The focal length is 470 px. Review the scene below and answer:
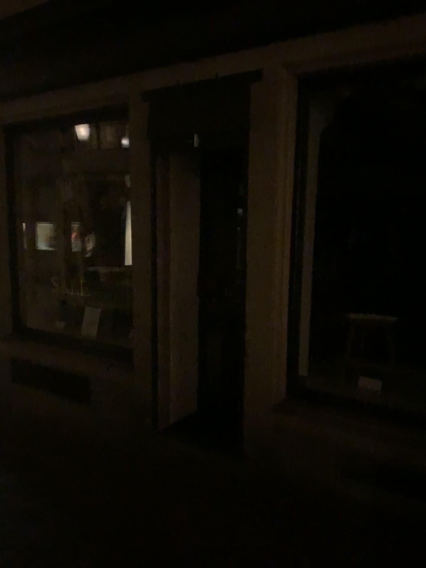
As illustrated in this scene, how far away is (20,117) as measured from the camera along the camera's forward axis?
414cm

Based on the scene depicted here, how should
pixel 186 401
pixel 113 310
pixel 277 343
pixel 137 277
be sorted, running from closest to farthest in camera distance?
pixel 277 343 → pixel 137 277 → pixel 186 401 → pixel 113 310

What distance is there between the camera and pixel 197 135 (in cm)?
314

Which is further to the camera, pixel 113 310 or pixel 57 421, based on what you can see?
pixel 113 310

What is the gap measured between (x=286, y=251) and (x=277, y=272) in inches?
5.8

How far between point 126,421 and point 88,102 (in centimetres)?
252

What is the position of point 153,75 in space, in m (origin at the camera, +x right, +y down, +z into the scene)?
(-0.40, -1.38, 3.23)

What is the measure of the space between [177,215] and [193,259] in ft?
1.27

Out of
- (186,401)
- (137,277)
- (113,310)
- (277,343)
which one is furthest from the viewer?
(113,310)

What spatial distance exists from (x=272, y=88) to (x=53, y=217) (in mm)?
2726

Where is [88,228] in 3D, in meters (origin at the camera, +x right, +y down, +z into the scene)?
(-1.22, -0.49, 4.68)

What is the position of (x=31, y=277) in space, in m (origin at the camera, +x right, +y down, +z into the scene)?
(-1.83, 0.00, 4.78)

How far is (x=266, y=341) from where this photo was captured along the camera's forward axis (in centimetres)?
303

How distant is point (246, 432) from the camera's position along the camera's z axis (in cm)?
314

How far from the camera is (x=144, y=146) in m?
3.31

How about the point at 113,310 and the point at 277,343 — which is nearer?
the point at 277,343

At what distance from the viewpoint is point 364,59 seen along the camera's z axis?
250cm

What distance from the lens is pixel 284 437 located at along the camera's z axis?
2.97 meters

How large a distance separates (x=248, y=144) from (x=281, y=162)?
0.25m

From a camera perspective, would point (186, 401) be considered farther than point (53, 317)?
No

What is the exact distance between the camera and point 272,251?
9.59 ft

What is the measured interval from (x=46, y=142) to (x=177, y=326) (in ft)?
7.15

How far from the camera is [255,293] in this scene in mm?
3023
